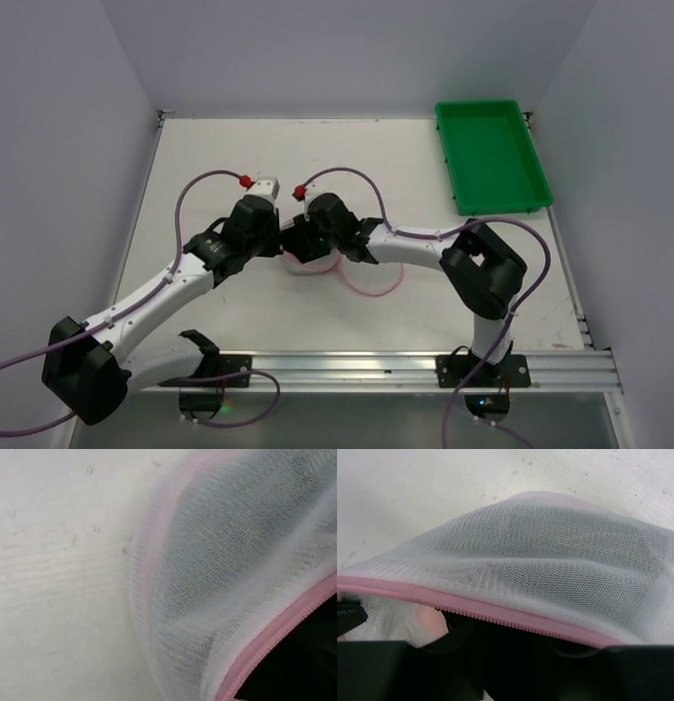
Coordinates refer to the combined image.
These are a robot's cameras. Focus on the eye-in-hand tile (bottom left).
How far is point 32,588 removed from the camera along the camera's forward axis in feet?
0.868

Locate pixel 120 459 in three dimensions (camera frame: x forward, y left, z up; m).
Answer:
(0.273, 0.024, 0.060)

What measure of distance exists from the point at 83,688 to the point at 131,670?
0.026 metres

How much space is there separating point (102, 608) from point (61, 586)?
24 mm

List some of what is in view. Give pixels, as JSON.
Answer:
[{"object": "laundry bag", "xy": [280, 527]}]

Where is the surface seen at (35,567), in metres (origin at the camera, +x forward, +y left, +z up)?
(0.266, 0.067, 0.003)

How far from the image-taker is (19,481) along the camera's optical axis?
27.0 cm

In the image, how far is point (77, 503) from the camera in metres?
0.270

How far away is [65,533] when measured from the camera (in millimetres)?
268

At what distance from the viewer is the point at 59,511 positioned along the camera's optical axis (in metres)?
0.269

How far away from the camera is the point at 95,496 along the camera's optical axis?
0.887 ft

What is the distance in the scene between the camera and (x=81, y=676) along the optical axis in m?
0.260

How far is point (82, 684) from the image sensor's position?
0.260m

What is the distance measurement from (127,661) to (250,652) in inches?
5.54
